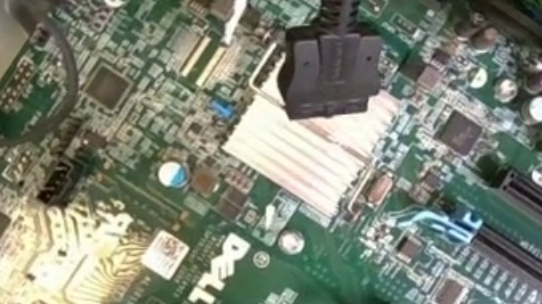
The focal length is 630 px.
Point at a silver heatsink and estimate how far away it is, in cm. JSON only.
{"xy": [314, 158], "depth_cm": 20.3}
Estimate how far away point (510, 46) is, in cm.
21.4
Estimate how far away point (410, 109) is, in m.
0.212
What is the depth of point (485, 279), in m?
0.215
